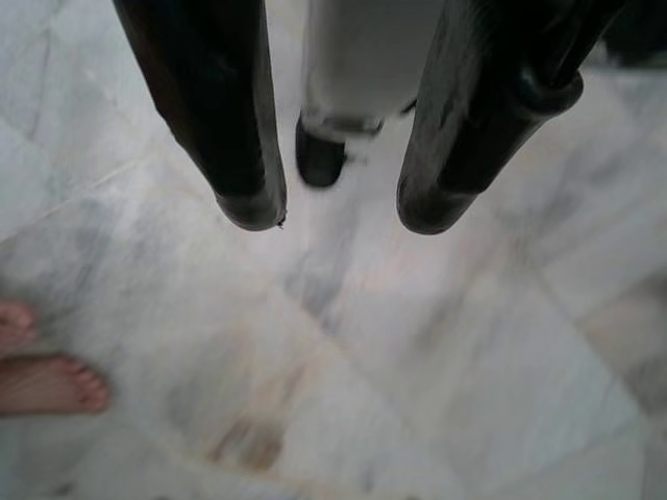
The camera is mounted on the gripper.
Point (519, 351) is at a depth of 69 cm.
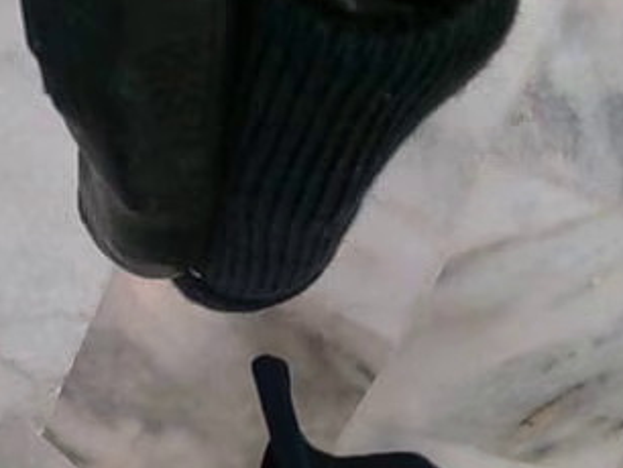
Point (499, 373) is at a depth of 92 cm.
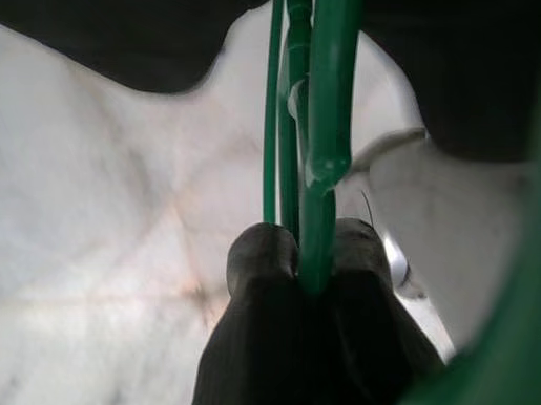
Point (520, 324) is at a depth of 7 cm.
